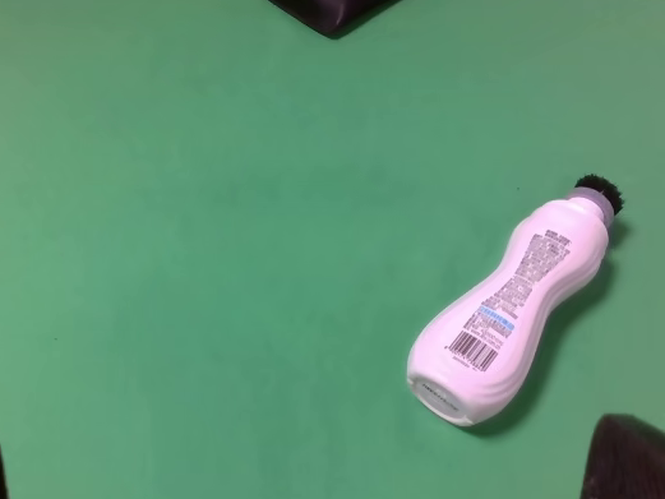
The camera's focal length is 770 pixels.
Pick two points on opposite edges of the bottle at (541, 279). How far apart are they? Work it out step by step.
Real size ≈ 14.4 cm
Edge pixels: (429, 407), (618, 192)
Size in pixels = √((618 - 429)² + (407 - 192)²) = 286 px
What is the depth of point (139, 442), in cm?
36.1
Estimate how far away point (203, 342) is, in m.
0.386
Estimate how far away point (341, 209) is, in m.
0.421
